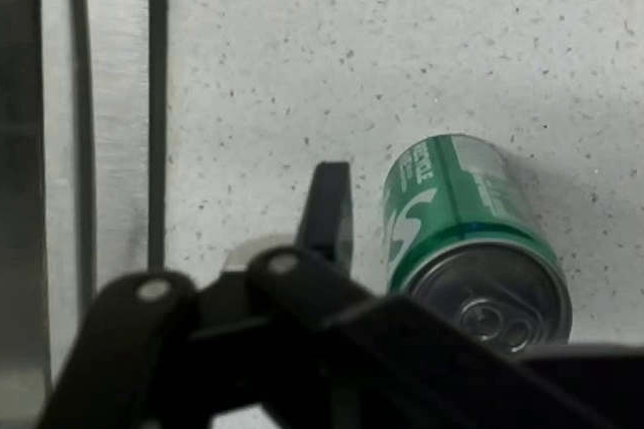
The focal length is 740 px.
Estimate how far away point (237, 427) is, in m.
0.350
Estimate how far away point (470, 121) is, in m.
0.314
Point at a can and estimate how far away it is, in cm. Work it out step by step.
Pixel: (454, 193)
Edges: (387, 261), (540, 231)
Size in pixels = √((540 − 387)² + (261 − 231)²) = 156 px
Physical size ≈ 4.7 cm
Distance = focal length × physical size / size in pixels = 740 × 4.7 / 156 = 22.3 cm
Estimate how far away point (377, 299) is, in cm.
9.9
